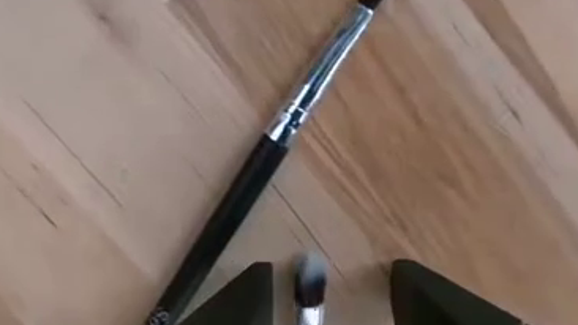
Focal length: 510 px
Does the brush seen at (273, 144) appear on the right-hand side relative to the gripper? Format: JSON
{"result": false}
